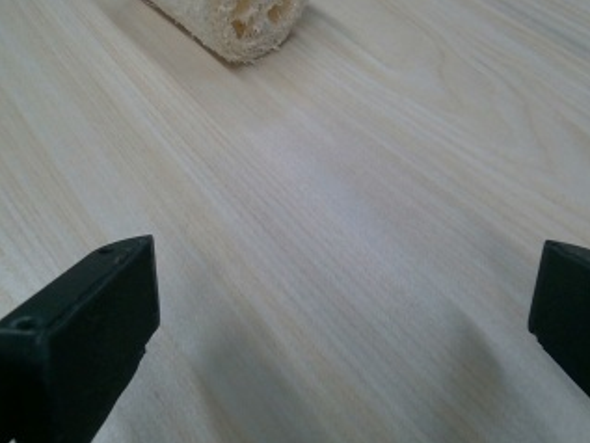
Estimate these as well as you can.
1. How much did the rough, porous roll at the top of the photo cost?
The photo doesn't show what the roll cost, so I can't tell.
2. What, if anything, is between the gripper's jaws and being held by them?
Nothing; the gripper is empty.
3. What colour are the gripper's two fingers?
The gripper's two fingers are black.
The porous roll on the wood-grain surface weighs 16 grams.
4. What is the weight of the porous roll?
The porous roll weighs 16 grams.
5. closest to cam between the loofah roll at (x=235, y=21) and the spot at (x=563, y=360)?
the spot at (x=563, y=360)
